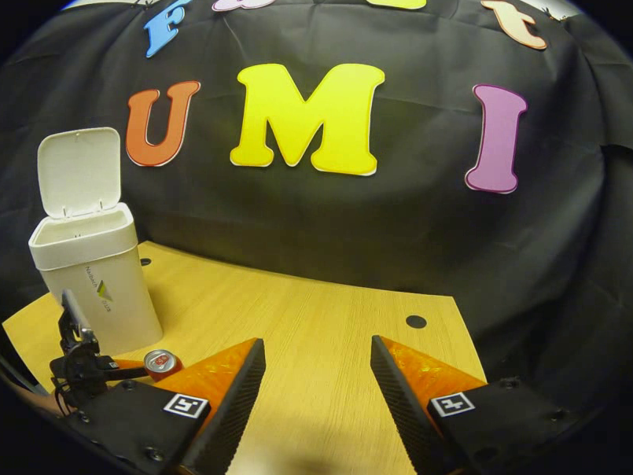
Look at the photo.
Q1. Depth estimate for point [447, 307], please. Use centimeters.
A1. 65.5

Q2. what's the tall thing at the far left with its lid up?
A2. A small white trash bin

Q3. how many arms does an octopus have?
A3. An octopus has eight arms.

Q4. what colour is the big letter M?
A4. Yellow

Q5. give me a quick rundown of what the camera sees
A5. A gripper's two open fingers reach in over a light wooden table, with dark fabric hung behind it. A white bin with its lid up stands on the left, and a drink can sits near the gripper. Big colourful letters are fixed to the fabric.

